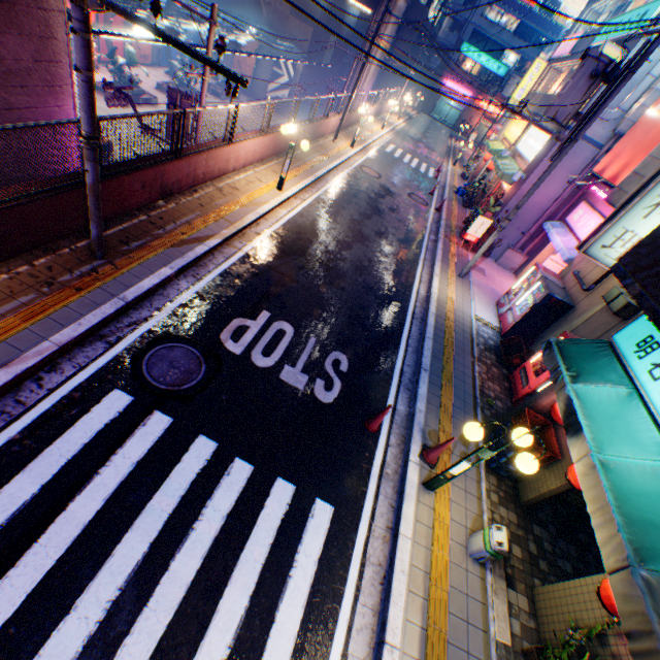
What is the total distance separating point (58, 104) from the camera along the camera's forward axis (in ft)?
22.6

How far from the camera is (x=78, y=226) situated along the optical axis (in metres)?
6.86

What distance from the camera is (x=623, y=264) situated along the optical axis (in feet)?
16.5

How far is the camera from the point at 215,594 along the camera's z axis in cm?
415

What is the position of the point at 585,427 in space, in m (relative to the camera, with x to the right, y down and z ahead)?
(3.56, 1.36, 4.60)

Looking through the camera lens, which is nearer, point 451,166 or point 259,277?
point 259,277

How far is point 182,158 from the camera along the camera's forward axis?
8641mm

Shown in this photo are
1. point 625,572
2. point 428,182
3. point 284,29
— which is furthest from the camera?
point 284,29

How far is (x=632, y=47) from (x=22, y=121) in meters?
18.2

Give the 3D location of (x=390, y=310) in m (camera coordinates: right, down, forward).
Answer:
(1.86, -0.59, 10.17)

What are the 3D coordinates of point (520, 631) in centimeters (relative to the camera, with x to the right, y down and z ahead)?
(295, 468, 512)

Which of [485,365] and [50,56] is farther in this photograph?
[485,365]

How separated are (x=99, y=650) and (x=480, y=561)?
5437 mm

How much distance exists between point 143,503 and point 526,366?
943cm

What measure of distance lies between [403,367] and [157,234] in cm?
694

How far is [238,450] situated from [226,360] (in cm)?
185

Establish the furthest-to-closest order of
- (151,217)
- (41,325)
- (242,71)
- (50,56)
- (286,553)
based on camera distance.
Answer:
(242,71)
(151,217)
(50,56)
(41,325)
(286,553)

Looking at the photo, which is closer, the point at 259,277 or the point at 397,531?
the point at 397,531

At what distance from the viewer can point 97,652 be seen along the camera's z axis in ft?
11.4

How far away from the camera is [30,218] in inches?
229

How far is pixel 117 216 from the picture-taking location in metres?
7.68

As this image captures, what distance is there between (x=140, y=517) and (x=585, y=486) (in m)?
5.76

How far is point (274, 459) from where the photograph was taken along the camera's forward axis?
5.61m
